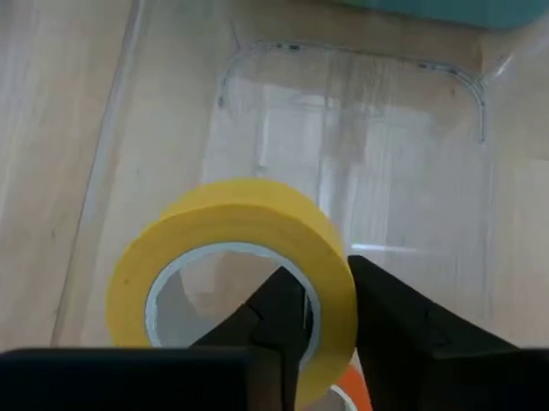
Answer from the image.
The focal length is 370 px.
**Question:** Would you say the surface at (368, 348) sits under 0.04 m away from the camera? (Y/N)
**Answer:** N

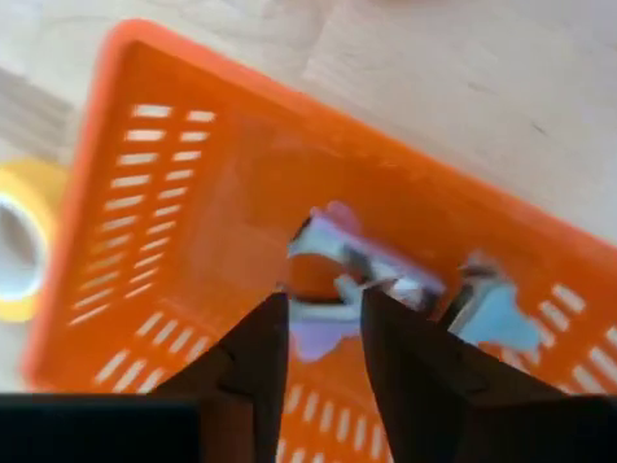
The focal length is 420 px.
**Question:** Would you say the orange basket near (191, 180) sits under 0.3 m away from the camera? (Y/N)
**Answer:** Y

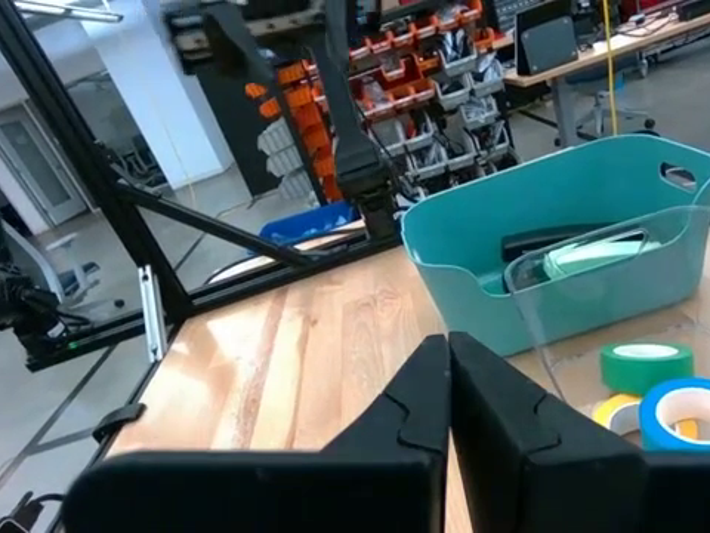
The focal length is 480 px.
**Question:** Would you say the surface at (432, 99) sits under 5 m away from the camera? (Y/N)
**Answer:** Y

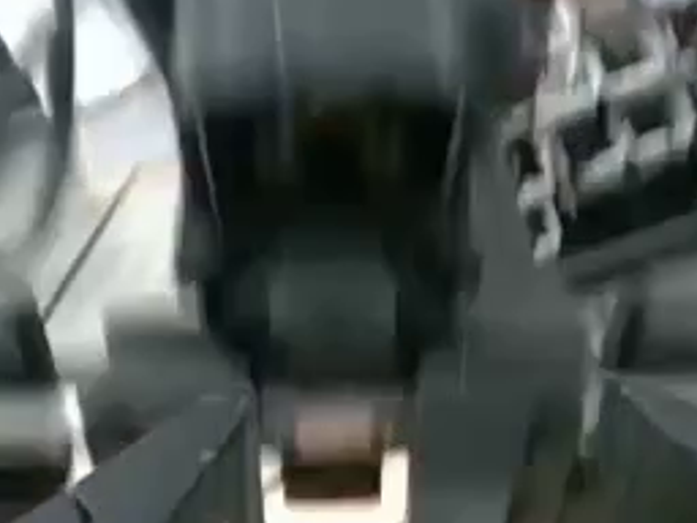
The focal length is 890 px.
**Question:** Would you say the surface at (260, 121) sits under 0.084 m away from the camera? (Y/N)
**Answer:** N

